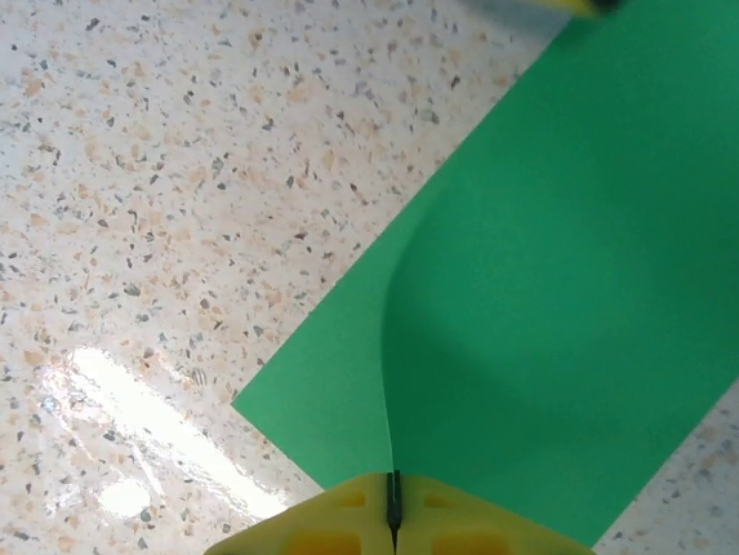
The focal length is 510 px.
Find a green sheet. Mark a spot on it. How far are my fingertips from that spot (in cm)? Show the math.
Where the fingertips would meet: pixel (396, 502), depth: about 9.3 cm
Green sheet: pixel (588, 271), depth: about 13.5 cm
Ahead = object depth - fingertip depth = 13.5 - 9.3 = 4.2 cm
Right of the fingertips: about 5.2 cm
Down from the fingertips: about -4.6 cm
Distance = sqrt(ahead^2 + right^2 + down^2) = sqrt(4.2^2 + 5.2^2 + (-4.6)^2) = 8.1 cm
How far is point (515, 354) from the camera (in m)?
0.135
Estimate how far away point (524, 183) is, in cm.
13.7
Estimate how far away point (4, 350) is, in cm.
13.8
